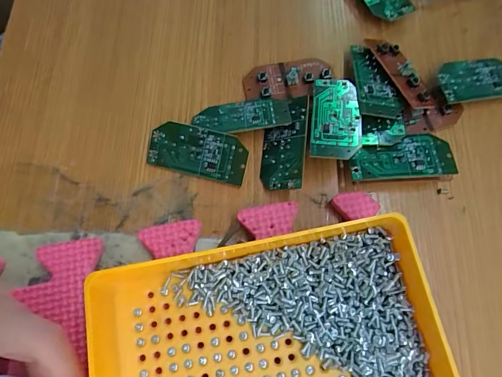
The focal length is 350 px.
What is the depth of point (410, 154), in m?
0.21
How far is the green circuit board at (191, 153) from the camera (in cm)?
21.5
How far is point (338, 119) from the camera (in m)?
0.21
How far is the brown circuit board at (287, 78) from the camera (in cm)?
23.5
